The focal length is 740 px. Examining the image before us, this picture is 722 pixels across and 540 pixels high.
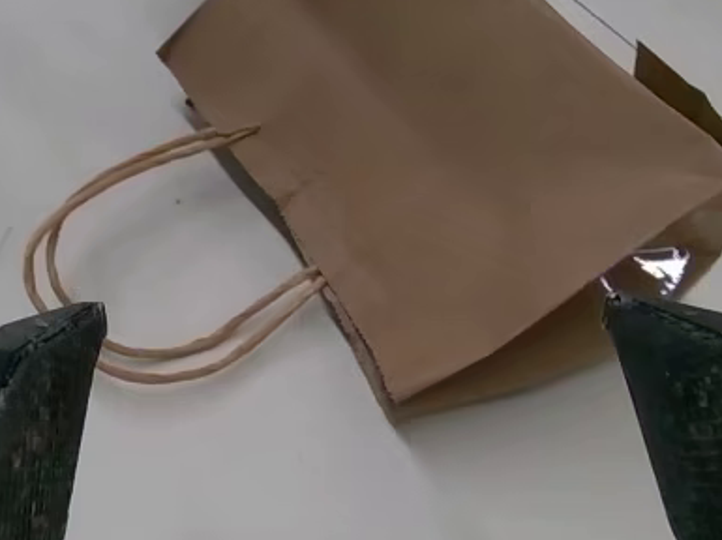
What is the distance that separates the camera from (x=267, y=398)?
0.259m

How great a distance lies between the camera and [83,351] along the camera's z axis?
9.3 cm

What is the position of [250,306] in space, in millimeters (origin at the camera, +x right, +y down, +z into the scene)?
(-42, 14, 278)

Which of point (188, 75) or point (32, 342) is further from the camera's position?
point (188, 75)

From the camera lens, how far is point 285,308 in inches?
10.94

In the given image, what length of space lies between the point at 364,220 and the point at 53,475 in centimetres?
19.6

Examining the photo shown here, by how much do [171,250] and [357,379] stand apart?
9.1 centimetres

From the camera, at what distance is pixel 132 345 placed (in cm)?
26.2

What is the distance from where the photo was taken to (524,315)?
0.233 metres

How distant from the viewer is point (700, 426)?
0.084m

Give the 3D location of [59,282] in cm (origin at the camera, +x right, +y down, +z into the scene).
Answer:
(-11.1, 0.5, 26.2)

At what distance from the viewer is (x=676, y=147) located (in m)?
0.227

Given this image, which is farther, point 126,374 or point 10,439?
point 126,374

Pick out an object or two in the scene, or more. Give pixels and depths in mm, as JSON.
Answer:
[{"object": "small shiny glint", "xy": [647, 265], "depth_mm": 234}]

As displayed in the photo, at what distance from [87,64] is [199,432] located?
0.673 ft

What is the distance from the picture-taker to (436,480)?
0.832ft

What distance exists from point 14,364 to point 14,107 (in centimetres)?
29.8

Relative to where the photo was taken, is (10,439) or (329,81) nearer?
(10,439)
